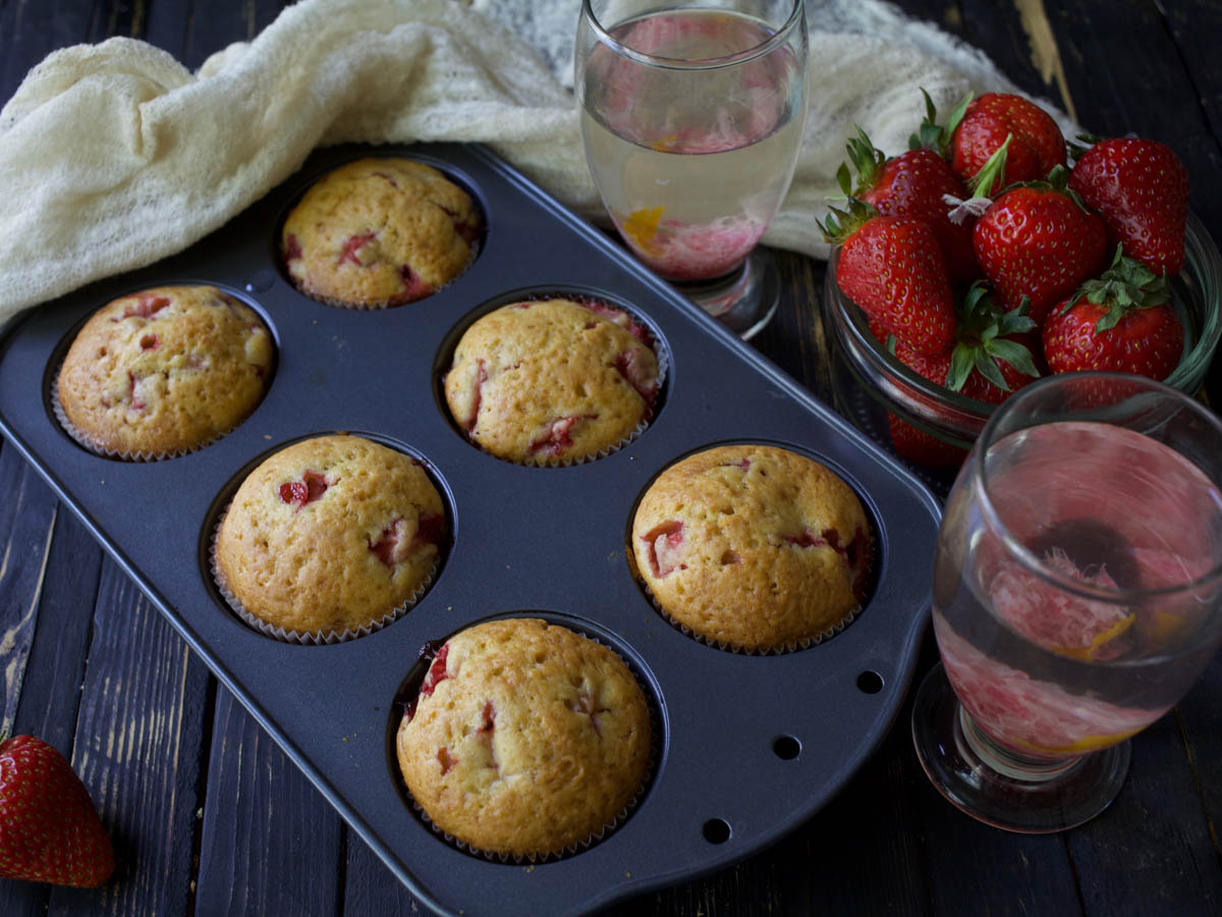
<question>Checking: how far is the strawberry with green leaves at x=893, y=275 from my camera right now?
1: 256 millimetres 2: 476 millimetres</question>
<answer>2: 476 millimetres</answer>
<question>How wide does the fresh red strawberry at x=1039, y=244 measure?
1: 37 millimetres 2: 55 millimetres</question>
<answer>1: 37 millimetres</answer>
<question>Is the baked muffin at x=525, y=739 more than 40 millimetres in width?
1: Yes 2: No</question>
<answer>1: Yes</answer>
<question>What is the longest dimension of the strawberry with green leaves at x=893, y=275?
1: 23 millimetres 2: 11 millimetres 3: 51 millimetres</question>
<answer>3: 51 millimetres</answer>
